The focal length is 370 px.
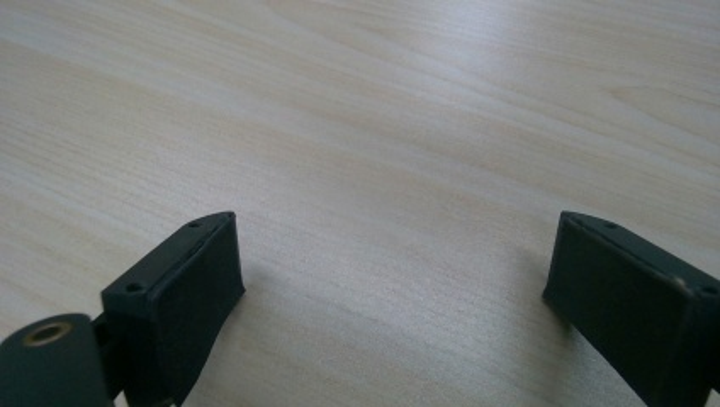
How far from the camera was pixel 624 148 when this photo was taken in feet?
0.399

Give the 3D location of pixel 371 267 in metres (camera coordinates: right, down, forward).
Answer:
(0.003, 0.017, 0.102)

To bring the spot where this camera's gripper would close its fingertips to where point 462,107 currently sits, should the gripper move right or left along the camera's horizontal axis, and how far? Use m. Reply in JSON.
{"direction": "right", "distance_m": 0.028}

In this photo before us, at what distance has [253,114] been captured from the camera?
129 millimetres

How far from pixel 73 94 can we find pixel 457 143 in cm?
14.0

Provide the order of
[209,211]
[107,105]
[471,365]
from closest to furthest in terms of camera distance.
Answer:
1. [471,365]
2. [209,211]
3. [107,105]

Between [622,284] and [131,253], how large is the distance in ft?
0.393

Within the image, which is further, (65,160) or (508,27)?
(508,27)

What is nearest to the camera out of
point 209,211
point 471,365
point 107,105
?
point 471,365

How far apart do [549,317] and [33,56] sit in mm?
204

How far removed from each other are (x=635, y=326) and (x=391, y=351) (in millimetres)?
52

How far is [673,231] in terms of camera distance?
4.15 inches

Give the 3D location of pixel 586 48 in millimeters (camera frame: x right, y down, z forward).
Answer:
(91, -62, 145)

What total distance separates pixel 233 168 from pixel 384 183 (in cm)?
4.9

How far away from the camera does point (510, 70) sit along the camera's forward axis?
139 millimetres

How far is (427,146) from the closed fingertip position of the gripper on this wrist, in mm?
32

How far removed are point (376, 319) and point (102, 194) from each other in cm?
9.3

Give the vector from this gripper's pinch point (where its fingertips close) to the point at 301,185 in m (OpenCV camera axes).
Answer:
(-0.027, -0.014, 0.002)

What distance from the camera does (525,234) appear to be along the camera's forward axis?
0.345 feet

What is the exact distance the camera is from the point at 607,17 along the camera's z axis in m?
0.153

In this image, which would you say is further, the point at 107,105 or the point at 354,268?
the point at 107,105

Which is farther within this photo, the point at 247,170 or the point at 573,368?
the point at 247,170

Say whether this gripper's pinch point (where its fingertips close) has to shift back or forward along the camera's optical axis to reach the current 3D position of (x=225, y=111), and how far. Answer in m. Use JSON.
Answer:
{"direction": "forward", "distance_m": 0.018}

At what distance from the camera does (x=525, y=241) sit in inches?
4.10

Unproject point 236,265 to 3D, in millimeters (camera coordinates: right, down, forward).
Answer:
(-28, 14, 84)

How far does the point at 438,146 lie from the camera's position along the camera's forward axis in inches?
4.81

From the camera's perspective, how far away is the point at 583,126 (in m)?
0.127
